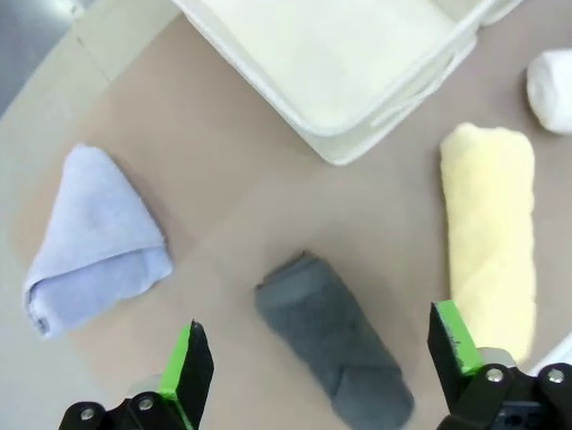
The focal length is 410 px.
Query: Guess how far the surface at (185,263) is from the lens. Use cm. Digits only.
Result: 45.5
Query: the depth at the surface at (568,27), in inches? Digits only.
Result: 14.1
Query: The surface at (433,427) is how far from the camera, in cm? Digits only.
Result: 41.0
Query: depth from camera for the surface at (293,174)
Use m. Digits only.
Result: 0.428
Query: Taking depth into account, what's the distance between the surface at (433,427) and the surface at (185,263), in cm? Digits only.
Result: 34.9
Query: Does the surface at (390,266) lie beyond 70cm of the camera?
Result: No.
